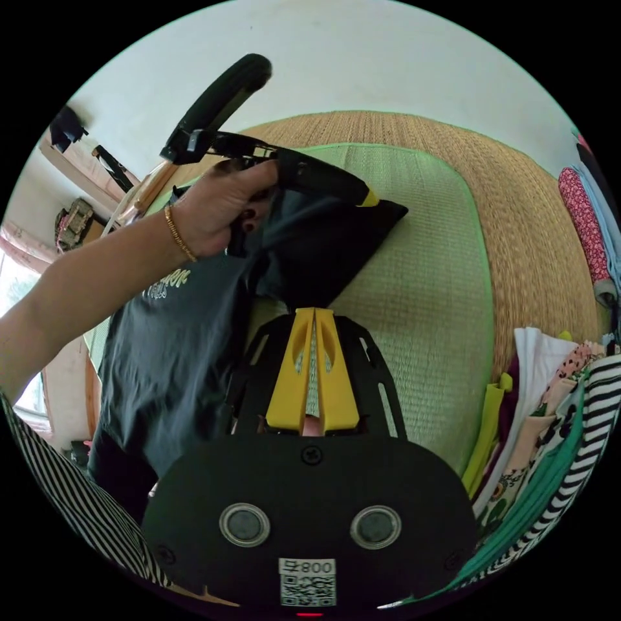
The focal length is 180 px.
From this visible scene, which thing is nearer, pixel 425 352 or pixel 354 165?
pixel 425 352

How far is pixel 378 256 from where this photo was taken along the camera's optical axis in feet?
0.92

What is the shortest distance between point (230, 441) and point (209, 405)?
1.033ft

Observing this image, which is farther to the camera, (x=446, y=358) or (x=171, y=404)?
(x=171, y=404)

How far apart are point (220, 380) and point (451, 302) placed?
0.41 meters

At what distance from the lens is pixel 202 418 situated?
0.912 feet

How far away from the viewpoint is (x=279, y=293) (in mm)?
291

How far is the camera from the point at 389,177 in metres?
0.32

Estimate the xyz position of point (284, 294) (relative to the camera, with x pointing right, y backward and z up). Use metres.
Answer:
(-0.044, -0.290, 0.037)

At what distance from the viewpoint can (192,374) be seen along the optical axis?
310 millimetres

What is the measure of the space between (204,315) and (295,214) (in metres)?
0.28

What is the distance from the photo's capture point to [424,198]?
28.3cm

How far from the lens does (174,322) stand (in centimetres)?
36.0

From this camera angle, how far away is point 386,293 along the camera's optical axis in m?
0.26

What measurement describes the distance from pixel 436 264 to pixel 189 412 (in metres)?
0.53

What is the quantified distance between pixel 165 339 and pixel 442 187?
2.437 ft

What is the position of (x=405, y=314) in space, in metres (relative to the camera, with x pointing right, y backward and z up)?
(0.138, -0.248, 0.004)

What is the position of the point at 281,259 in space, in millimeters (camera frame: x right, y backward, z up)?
(-54, -305, 101)

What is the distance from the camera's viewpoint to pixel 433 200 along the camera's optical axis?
27.8cm

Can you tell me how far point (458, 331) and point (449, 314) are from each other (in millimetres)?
30

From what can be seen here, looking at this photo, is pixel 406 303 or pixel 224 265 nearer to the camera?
pixel 406 303
